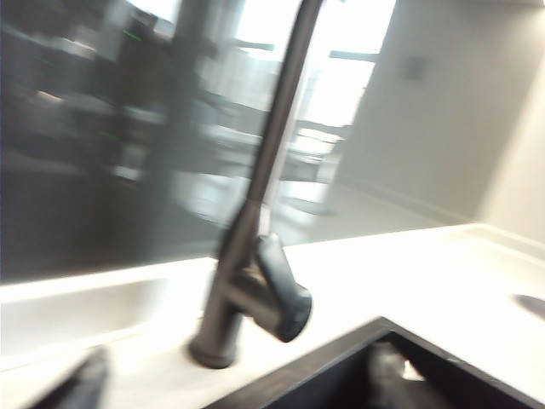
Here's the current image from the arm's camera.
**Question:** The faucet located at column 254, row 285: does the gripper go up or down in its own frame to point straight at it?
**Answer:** down

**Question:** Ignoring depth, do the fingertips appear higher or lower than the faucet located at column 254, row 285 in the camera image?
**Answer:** lower

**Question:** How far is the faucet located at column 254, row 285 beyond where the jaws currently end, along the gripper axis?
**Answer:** 16.2 centimeters

